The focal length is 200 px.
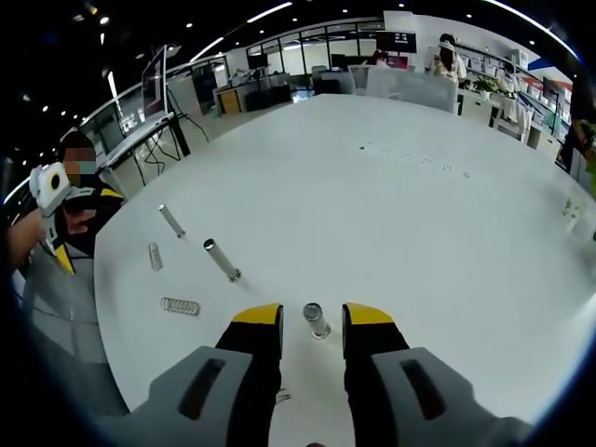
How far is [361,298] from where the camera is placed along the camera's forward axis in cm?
16.4

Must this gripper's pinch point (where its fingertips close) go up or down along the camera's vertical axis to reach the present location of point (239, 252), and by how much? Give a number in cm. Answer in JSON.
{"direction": "up", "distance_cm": 2.5}

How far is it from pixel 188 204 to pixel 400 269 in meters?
0.351

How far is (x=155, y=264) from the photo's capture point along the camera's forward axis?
22.2 centimetres

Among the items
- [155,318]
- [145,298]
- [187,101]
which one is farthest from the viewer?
[187,101]

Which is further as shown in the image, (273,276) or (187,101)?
(187,101)

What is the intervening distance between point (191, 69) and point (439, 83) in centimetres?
583.5

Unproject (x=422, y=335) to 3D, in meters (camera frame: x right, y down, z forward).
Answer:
(0.100, 0.098, 0.126)

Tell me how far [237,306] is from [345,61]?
523.0 cm

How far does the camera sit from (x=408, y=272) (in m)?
0.173

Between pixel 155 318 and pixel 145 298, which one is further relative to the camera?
pixel 145 298

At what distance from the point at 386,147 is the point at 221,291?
0.384 metres

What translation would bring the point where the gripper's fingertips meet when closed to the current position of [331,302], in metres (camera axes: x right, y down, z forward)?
(0.020, 0.011, 0.041)

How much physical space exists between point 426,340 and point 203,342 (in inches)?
8.06

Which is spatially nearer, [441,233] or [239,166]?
[441,233]

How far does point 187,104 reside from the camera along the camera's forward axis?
395.5 centimetres

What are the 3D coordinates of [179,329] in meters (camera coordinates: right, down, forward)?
(-0.134, 0.115, 0.157)

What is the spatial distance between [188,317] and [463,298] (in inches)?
11.16

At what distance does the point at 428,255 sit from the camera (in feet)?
0.591

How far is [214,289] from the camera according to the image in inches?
7.54

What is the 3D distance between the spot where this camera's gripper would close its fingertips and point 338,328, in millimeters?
44

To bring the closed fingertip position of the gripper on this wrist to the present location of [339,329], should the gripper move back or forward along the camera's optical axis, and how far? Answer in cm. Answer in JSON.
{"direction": "forward", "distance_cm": 2.2}

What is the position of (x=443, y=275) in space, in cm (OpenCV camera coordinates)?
(14.2, 5.5, 16.0)

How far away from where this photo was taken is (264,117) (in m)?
0.675

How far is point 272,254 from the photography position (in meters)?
0.215

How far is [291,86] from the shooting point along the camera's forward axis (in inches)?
178.47

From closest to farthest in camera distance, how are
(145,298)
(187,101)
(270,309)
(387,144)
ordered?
(270,309) → (145,298) → (387,144) → (187,101)
